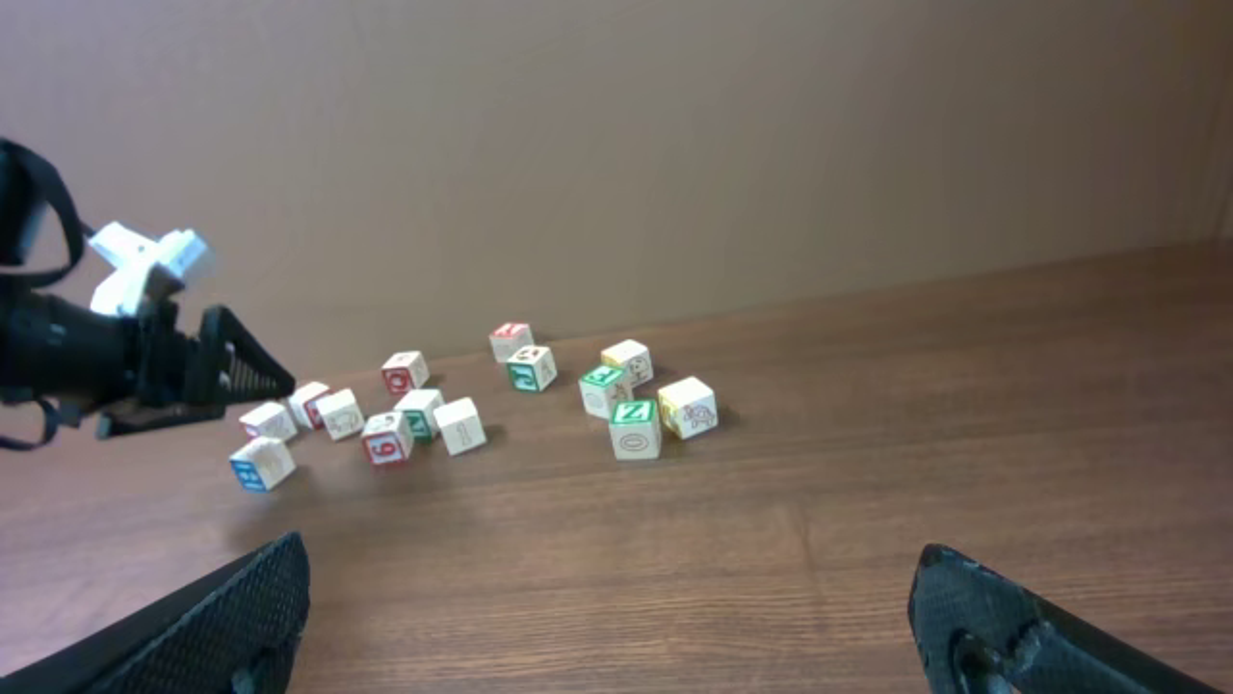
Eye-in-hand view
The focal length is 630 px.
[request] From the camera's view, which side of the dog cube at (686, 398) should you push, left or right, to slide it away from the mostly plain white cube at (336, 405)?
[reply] left
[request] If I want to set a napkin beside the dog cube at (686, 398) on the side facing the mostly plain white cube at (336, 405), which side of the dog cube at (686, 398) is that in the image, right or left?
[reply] left
